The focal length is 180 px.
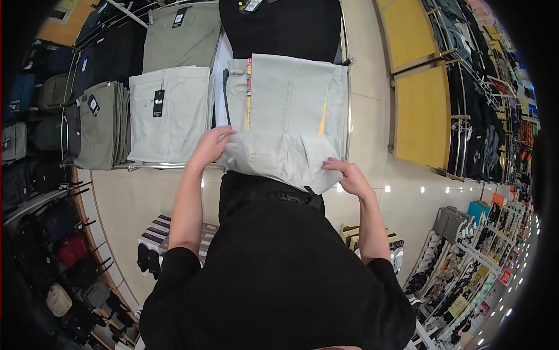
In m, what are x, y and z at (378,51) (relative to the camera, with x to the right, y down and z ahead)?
(0.943, -1.100, 1.082)

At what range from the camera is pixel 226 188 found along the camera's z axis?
0.532 metres

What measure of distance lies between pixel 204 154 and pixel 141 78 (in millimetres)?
491

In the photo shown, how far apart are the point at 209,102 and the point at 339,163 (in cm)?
47.1

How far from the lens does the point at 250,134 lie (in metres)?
0.526

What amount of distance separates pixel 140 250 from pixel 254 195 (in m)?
1.206

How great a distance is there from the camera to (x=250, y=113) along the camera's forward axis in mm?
518

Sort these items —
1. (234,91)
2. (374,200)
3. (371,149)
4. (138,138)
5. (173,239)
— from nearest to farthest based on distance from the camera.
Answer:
(173,239) → (374,200) → (234,91) → (138,138) → (371,149)

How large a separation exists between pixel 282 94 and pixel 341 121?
0.212m

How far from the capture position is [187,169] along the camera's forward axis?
0.370m

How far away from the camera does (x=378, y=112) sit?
1236 millimetres

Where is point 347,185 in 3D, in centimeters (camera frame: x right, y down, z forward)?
(18.8, 2.3, 41.4)

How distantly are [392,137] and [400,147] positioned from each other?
165mm

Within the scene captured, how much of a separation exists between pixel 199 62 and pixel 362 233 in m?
0.759

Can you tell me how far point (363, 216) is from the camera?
0.406 metres

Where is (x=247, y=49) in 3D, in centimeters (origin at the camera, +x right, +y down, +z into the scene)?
(-6.9, -34.9, 40.2)

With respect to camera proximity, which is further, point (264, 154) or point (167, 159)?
point (167, 159)

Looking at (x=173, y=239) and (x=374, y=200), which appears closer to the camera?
(x=173, y=239)

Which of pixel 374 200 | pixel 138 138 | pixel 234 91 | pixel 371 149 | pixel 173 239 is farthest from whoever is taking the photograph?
pixel 371 149

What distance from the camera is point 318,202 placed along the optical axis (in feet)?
1.342

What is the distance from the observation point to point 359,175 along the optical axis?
40.5 centimetres

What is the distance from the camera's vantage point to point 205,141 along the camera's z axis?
0.390 metres
